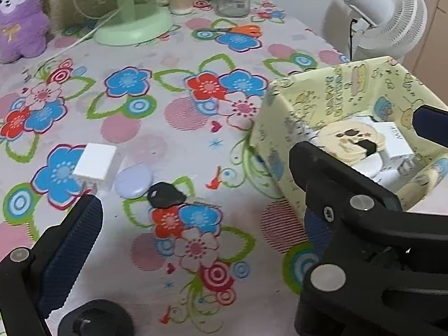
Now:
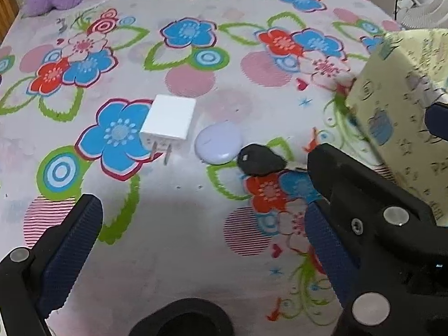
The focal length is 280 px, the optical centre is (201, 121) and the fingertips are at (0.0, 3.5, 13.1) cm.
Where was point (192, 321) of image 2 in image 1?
[101, 317]
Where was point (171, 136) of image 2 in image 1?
[94, 177]
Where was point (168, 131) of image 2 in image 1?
[92, 174]
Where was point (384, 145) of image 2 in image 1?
[280, 180]
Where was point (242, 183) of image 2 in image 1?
[149, 214]
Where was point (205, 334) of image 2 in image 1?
[111, 329]
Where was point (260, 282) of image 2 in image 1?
[156, 292]
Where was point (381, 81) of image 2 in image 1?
[270, 124]
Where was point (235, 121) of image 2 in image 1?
[149, 163]
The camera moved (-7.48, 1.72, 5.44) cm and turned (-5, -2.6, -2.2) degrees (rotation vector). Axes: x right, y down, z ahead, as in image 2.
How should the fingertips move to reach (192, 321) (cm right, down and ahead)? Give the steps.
In image 1: (101, 317)
Lens distortion: too large to triangulate
Estimated depth ~ 13.9 cm
Right of the camera ~ -0.5 cm
Down from the camera ~ 12.2 cm
From the fingertips = (right, down, depth) - fingertips = (-0.5, 12.2, 13.9) - (0.0, 3.5, 13.1) = (-0.5, 8.7, 0.8) cm
Between the fingers? no
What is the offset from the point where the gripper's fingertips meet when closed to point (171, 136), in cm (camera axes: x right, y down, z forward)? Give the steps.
In image 1: (94, 177)
Lens distortion: too large to triangulate
Estimated depth ~ 21.8 cm
Right of the camera = (x - centre x) * depth / focal length = (171 - 201) * 21.8 / 280 = -2.3 cm
Down from the camera = (y - centre y) * depth / focal length = (136 - 121) * 21.8 / 280 = 1.2 cm
From the fingertips = (right, down, depth) - fingertips = (-2.3, 1.2, 21.8) - (0.0, 3.5, 13.1) = (-2.3, -2.3, 8.7) cm
Between the fingers? no
